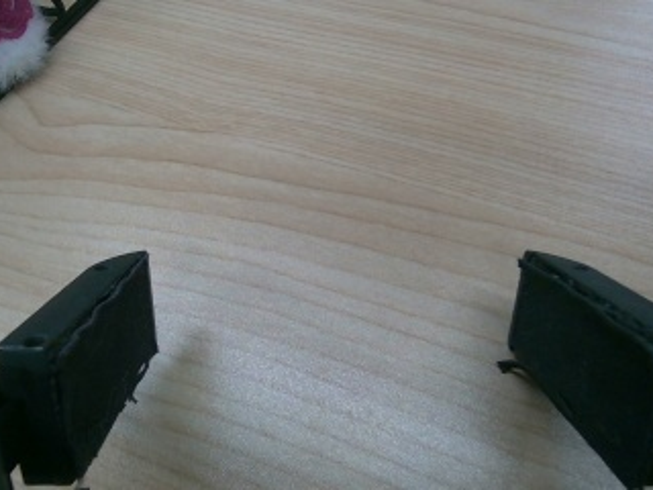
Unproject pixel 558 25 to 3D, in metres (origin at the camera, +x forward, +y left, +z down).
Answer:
(0.160, -0.080, -0.077)

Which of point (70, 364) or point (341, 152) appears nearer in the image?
point (70, 364)

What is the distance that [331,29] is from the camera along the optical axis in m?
0.164

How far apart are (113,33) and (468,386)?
0.576ft

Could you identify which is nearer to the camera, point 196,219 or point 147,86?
point 196,219

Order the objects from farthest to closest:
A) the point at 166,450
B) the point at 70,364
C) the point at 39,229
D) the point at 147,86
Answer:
the point at 147,86
the point at 39,229
the point at 166,450
the point at 70,364

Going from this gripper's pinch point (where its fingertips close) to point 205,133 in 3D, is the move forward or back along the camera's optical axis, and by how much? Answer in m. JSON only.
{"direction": "forward", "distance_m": 0.027}

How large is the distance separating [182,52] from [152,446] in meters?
0.134

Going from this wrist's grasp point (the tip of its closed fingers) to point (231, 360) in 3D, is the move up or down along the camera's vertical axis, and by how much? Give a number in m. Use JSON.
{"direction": "down", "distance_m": 0.021}

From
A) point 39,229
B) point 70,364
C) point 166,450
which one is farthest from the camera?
point 39,229

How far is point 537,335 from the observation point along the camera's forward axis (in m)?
0.082

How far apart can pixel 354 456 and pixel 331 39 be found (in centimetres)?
13.6

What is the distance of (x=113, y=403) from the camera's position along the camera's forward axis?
0.071 metres

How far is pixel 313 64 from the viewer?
0.506 ft

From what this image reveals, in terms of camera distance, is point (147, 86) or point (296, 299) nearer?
point (296, 299)

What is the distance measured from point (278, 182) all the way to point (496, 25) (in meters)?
0.101

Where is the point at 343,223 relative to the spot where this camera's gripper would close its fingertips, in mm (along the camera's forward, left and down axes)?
(9, -4, -12)

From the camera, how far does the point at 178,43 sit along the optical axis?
16.3 centimetres

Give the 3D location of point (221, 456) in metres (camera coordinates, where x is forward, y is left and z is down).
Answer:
(0.093, 0.023, 0.045)

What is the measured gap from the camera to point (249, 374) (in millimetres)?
102

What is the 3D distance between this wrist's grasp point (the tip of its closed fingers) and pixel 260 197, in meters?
0.032

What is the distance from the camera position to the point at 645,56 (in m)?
0.150

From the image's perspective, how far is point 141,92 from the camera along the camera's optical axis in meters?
0.150

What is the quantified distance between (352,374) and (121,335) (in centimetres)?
5.1

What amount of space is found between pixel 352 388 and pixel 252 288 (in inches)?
1.37

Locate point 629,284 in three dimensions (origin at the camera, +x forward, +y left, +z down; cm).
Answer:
(11.1, -7.2, 1.0)

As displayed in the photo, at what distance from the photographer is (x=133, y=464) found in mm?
93
